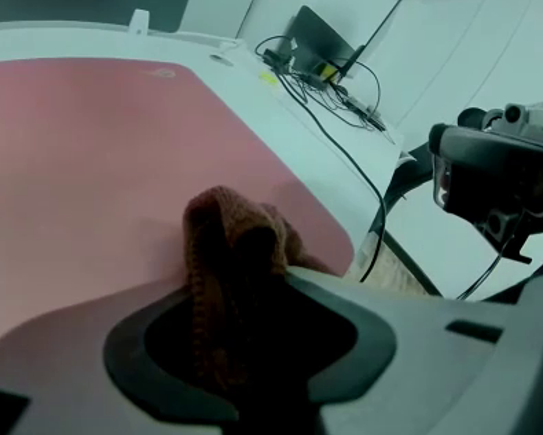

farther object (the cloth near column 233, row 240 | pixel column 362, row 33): pixel column 362, row 33
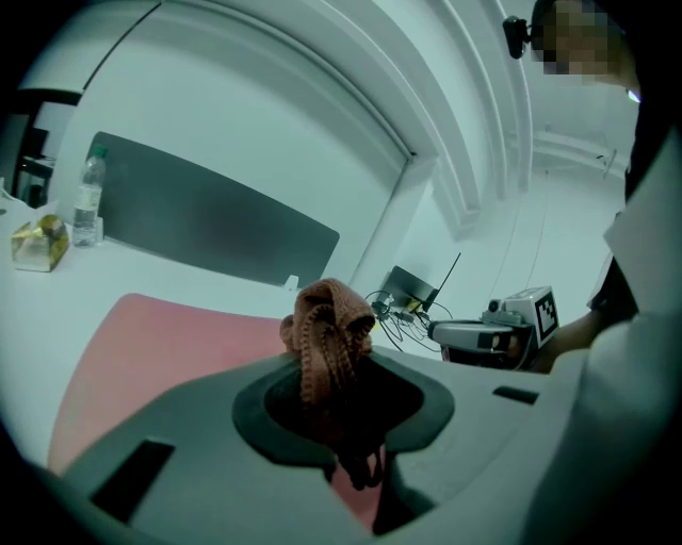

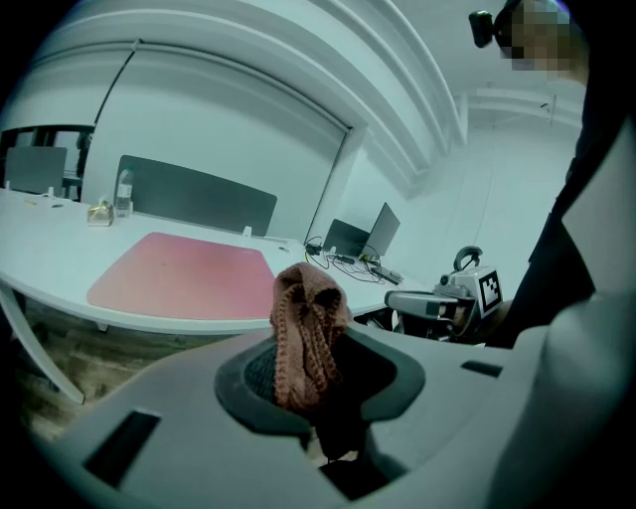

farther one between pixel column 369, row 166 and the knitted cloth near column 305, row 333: pixel column 369, row 166
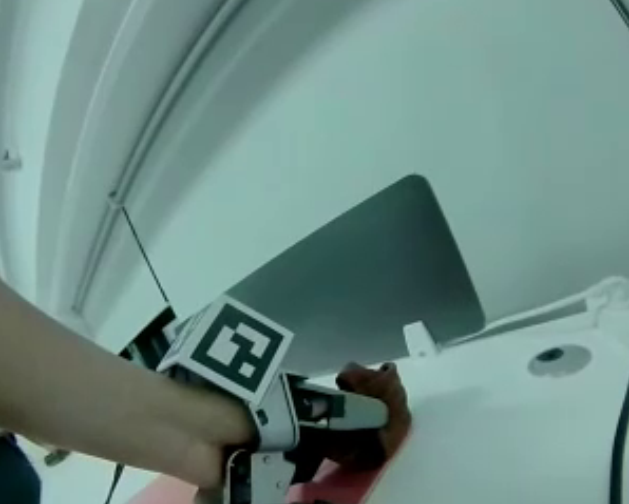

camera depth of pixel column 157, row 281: 146.9 cm
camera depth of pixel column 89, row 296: 217.7 cm
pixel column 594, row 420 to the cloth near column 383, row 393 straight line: 18.4 cm
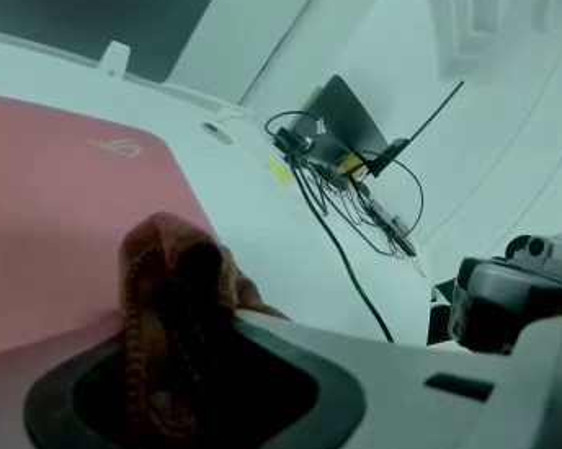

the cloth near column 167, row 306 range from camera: 8.7 cm
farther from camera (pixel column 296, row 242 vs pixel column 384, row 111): pixel column 384, row 111
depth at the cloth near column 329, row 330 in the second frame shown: 9.5 cm
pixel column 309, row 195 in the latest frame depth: 50.2 cm
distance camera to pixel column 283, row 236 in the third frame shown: 116.9 cm
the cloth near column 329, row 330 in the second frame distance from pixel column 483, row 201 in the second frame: 223.8 cm
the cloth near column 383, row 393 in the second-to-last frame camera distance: 27.9 cm
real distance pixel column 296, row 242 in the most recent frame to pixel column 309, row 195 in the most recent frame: 20.4 cm
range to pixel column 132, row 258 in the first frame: 11.2 cm
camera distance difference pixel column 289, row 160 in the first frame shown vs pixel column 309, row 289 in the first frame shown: 19.3 cm
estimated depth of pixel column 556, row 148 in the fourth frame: 53.2 cm
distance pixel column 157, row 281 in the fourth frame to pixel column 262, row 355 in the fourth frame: 144.7 cm
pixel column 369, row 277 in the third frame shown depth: 87.8 cm
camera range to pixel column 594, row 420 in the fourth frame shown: 17.2 cm
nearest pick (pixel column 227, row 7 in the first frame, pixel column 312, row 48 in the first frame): pixel column 227, row 7 in the first frame
